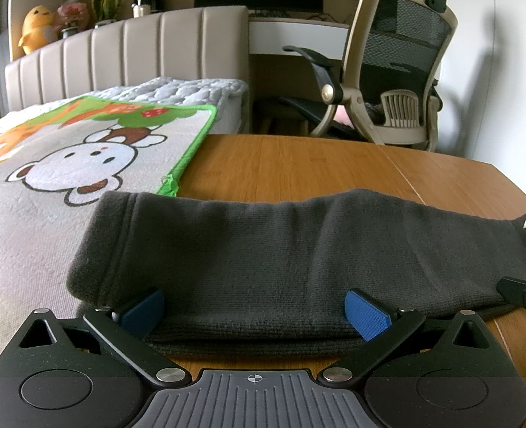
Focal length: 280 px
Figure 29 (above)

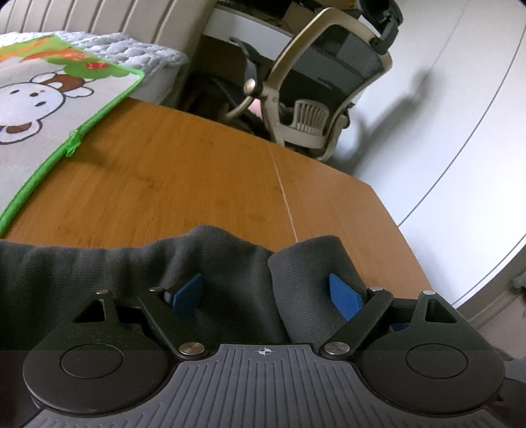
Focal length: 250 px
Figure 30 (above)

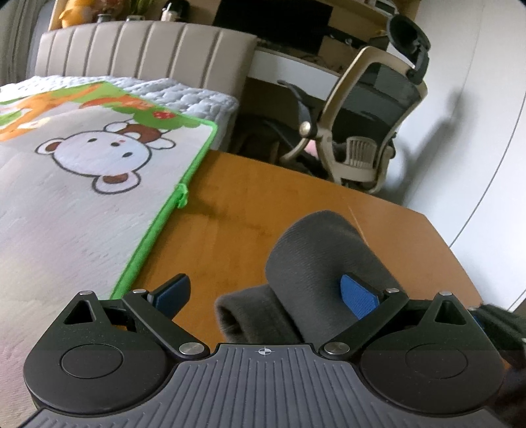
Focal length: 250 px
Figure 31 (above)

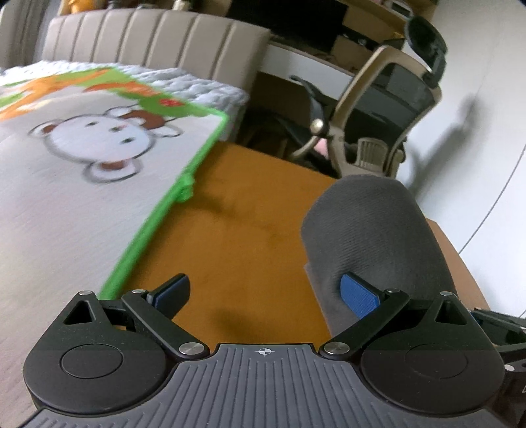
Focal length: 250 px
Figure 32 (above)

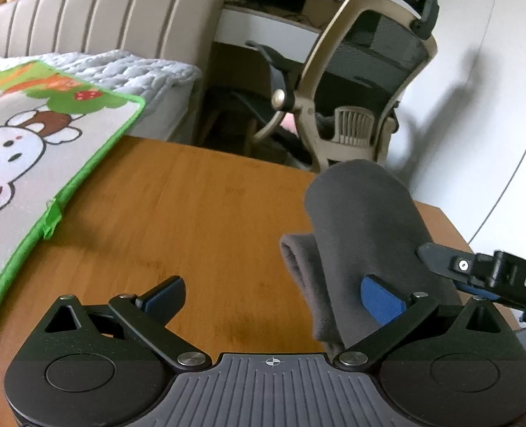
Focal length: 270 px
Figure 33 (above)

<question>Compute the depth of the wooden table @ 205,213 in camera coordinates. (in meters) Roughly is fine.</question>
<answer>0.25 m.</answer>
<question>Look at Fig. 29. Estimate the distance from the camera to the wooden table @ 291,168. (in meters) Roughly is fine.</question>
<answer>0.33 m.</answer>
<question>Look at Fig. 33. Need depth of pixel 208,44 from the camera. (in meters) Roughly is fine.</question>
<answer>0.95 m.</answer>
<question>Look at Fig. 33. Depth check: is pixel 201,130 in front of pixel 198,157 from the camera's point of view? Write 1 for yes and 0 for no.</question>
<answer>0</answer>
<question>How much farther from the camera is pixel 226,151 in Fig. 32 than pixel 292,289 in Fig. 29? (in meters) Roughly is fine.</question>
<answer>0.22 m.</answer>
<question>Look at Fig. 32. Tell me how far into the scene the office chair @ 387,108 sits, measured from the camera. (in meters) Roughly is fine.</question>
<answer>0.78 m.</answer>
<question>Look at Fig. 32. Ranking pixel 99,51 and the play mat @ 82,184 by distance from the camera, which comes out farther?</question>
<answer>Pixel 99,51.</answer>
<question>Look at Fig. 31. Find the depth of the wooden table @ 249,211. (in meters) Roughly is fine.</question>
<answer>0.32 m.</answer>
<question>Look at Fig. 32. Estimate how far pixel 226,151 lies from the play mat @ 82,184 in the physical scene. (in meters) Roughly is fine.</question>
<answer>0.23 m.</answer>
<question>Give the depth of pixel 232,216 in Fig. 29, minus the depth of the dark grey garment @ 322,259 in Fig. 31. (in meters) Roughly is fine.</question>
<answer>0.05 m.</answer>
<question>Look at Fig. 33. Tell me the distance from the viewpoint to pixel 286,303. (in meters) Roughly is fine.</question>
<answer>0.19 m.</answer>
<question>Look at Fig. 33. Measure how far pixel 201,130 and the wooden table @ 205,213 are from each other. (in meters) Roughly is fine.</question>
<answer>1.33 m.</answer>
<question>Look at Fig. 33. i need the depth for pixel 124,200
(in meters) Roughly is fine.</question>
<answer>0.23 m.</answer>
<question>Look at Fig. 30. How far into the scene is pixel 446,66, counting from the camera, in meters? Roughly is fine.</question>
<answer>0.67 m.</answer>
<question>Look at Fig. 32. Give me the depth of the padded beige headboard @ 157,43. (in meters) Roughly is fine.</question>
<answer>0.91 m.</answer>
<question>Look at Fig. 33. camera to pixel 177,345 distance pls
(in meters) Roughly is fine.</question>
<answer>0.07 m.</answer>
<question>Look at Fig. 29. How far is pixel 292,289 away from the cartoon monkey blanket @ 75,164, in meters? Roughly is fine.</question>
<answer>0.33 m.</answer>
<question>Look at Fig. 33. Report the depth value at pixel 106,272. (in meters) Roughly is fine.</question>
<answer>0.17 m.</answer>
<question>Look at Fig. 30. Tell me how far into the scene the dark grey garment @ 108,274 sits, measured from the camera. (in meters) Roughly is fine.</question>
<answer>0.13 m.</answer>
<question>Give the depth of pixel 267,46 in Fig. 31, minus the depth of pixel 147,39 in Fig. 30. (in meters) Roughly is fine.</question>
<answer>0.48 m.</answer>
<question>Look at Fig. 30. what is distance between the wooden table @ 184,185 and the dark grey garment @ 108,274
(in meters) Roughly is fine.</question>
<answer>0.14 m.</answer>
